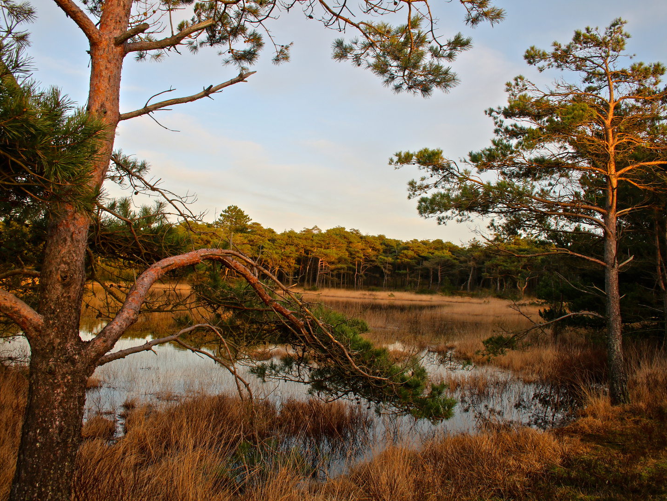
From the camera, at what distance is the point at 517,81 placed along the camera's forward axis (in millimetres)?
6898

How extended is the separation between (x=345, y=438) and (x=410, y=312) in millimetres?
20061

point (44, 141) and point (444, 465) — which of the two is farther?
point (444, 465)

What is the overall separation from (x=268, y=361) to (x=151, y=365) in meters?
2.91

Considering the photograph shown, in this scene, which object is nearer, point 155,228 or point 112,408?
point 155,228

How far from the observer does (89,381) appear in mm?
7718

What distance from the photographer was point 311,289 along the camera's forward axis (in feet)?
137

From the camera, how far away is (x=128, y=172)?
3319 millimetres

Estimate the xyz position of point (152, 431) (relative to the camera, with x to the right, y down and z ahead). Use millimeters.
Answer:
(-2383, 2381, 5026)

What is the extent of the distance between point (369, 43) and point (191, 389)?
6824mm

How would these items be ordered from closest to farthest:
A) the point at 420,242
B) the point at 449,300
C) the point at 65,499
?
the point at 65,499
the point at 449,300
the point at 420,242

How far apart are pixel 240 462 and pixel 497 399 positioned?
5688 millimetres

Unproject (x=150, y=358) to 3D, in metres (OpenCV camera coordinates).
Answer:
(-5.06, 2.99, 10.55)

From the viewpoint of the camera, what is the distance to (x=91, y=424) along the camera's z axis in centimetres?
522

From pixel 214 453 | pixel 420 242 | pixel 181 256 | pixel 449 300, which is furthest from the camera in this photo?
pixel 420 242

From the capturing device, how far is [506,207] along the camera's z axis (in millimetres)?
7007

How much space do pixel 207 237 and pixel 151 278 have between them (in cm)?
116

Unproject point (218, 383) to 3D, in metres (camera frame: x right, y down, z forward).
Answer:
(-2.44, 2.82, 8.08)

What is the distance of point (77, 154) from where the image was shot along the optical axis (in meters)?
1.96

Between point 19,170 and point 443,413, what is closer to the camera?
point 19,170

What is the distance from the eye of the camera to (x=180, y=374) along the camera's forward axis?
884 cm

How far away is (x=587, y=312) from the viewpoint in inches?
251

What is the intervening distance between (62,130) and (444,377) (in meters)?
8.95
